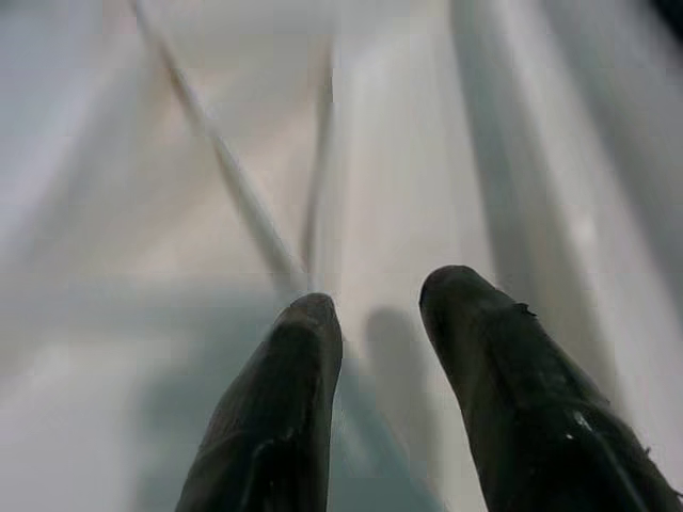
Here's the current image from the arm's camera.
depth from camera for the point at (494, 382)
A rough figure will do. Answer in a sentence.
Answer:
That's 3 in.
In three-dimensional space, how far apart are the point at (375, 260) and the point at (368, 206)? A rough figure will do. Tell me briefly.
Answer:
1 in or so.
If I'm looking through this camera, how far away is the point at (254, 355)? A rough figure will do. Tell me briefly.
Answer:
Close to 3 in.
What's the depth of the point at (375, 260) in this frame? A rough figure will do. Tell me briefly.
Answer:
7 in from the camera.
Of the two, the point at (453, 152) and the point at (451, 296), which one is farther back? Tell me briefly.
Answer:
the point at (453, 152)
What's the z-distance of the point at (368, 206) from the camera? A rough figure will do. Tell me briefly.
Answer:
Approximately 7 in.
